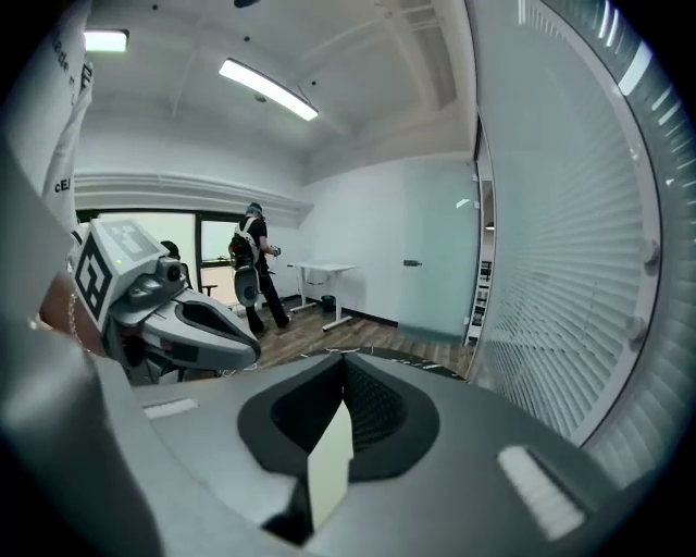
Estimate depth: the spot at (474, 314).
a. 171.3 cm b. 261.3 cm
a

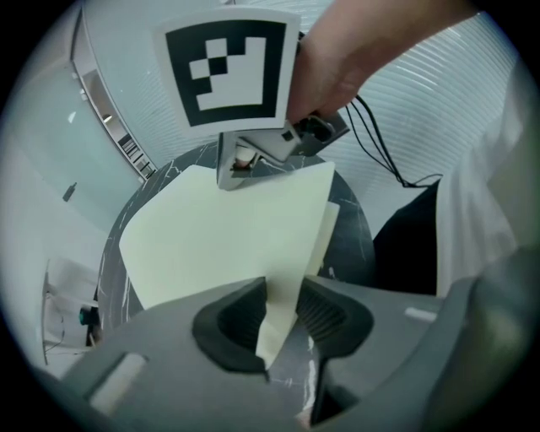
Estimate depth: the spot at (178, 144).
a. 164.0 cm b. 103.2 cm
a

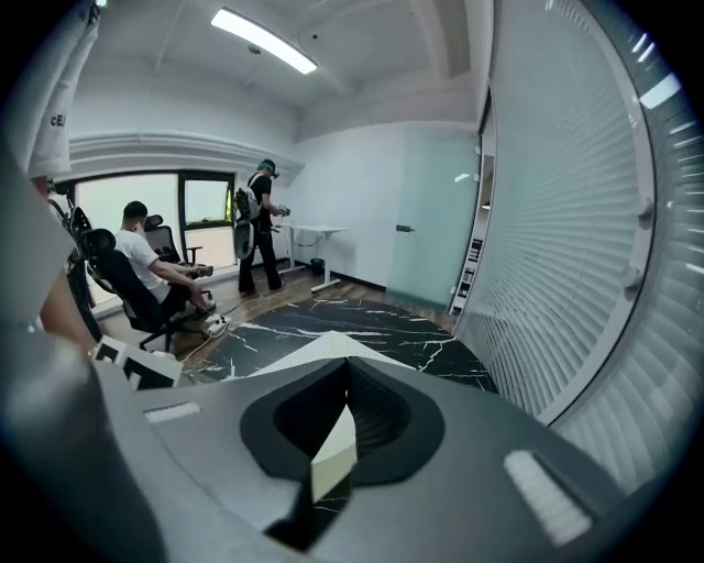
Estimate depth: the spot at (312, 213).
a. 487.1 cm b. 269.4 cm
b

